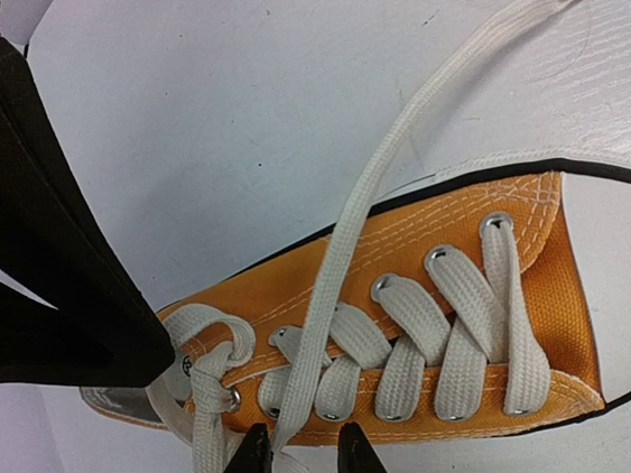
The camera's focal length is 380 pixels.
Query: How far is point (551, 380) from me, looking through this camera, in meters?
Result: 0.074 meters
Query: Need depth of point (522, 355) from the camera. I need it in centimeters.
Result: 7.6 centimeters
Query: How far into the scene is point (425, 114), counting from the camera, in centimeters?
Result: 14.1 centimeters
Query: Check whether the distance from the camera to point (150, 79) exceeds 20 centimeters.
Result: Yes
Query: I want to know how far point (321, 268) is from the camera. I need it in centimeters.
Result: 11.1 centimeters
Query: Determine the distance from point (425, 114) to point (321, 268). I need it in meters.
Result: 0.077 meters
